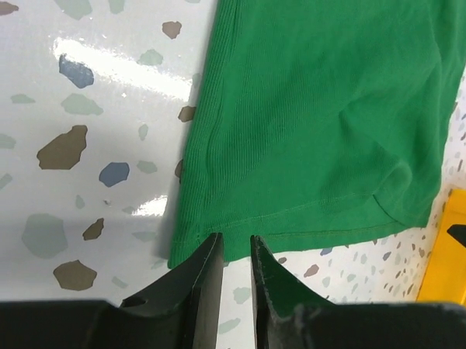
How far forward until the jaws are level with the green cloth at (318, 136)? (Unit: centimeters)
approximately 11.3 centimeters
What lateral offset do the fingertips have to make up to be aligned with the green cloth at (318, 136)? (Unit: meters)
0.061 meters to the right
